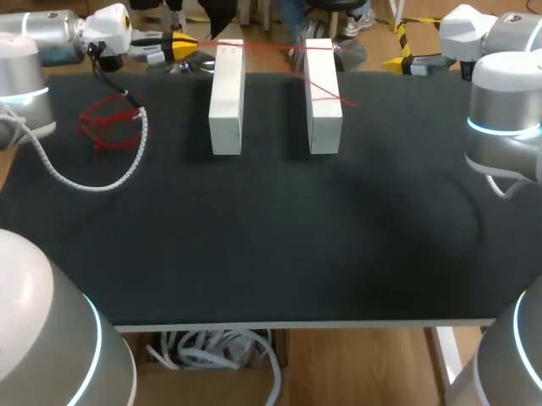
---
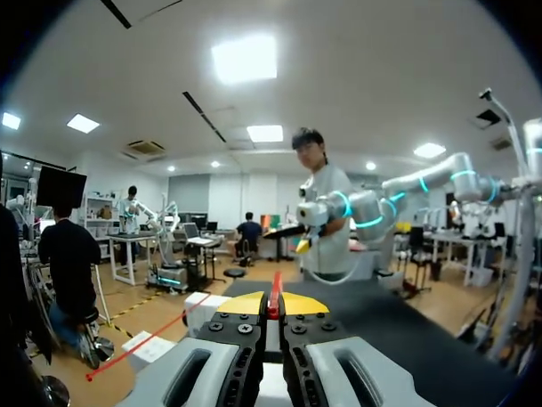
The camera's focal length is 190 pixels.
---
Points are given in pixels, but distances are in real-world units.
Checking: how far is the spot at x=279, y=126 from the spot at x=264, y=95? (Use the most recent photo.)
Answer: About 0.9 metres
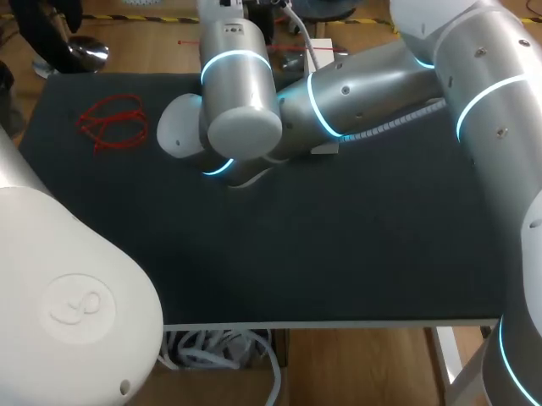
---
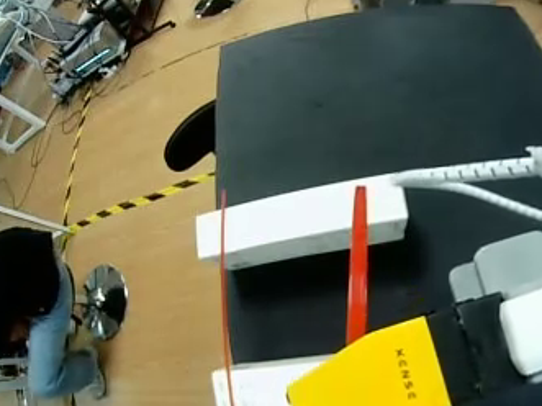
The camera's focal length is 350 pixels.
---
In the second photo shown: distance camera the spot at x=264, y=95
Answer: About 2.2 metres
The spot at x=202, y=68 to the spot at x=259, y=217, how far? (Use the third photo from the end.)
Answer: About 4.0 metres
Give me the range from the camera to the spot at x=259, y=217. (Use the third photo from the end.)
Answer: About 5.1 metres
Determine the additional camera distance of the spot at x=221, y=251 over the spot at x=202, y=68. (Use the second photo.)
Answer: About 3.7 metres
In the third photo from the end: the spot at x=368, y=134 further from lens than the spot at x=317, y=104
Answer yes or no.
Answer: Yes
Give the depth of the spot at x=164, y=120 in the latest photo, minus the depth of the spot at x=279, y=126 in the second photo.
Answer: -1.2 metres
